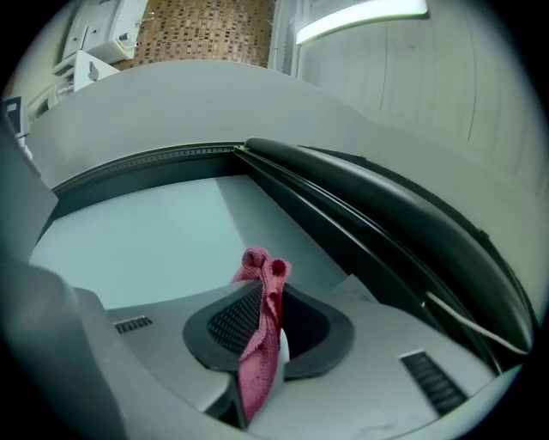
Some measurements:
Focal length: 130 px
3D distance between the spot at pixel (291, 107) and the spot at pixel (292, 155): 399 millimetres
d(the spot at pixel (348, 143), the spot at pixel (305, 267)): 854 millimetres
distance from camera to the spot at pixel (271, 124): 422 millimetres
